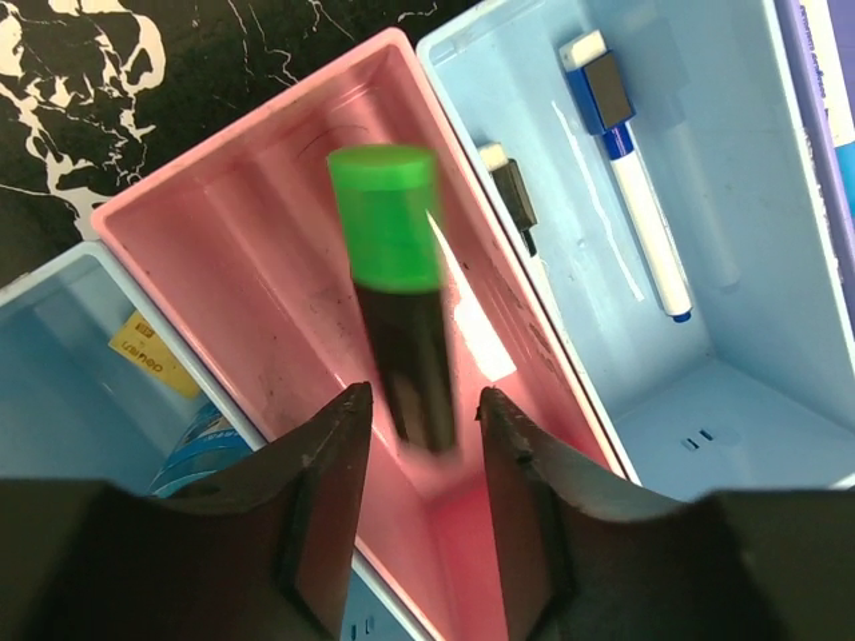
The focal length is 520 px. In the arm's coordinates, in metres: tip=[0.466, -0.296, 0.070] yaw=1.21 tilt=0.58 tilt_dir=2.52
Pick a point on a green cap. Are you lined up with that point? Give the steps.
Green cap: pixel (389, 221)
Spot straight below the gripper: (422, 392)
Error right in the image ≈ -0.011 m
Error up in the image ≈ 0.051 m
Image right, in the arm's axes = (cos(yaw), sin(yaw)) = (cos(1.21), sin(1.21)) = (0.353, 0.936)
Image up, in the arm's axes = (-sin(yaw), cos(yaw)) = (-0.936, 0.353)
Move = error right * image right + error up * image up = -0.011 * (0.353, 0.936) + 0.051 * (-0.936, 0.353) = (-0.052, 0.008) m
New position = tip + move = (0.466, -0.296) + (-0.052, 0.008) = (0.414, -0.288) m
Distance to move = sqrt((-0.052)^2 + 0.008^2) = 0.053 m
Lined up (within 0.02 m)? 0.053 >= 0.02, so no
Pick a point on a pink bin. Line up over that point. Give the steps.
Pink bin: pixel (201, 254)
Spot straight below the gripper: (422, 392)
Error right in the image ≈ -0.060 m
Error up in the image ≈ 0.037 m
Image right, in the arm's axes = (cos(yaw), sin(yaw)) = (cos(1.21), sin(1.21)) = (0.353, 0.936)
Image up, in the arm's axes = (-sin(yaw), cos(yaw)) = (-0.936, 0.353)
Move = error right * image right + error up * image up = -0.060 * (0.353, 0.936) + 0.037 * (-0.936, 0.353) = (-0.056, -0.043) m
New position = tip + move = (0.466, -0.296) + (-0.056, -0.043) = (0.410, -0.339) m
Distance to move = sqrt((-0.056)^2 + (-0.043)^2) = 0.071 m
Lined up to begin with (within 0.02 m)? 0.071 >= 0.02, so no
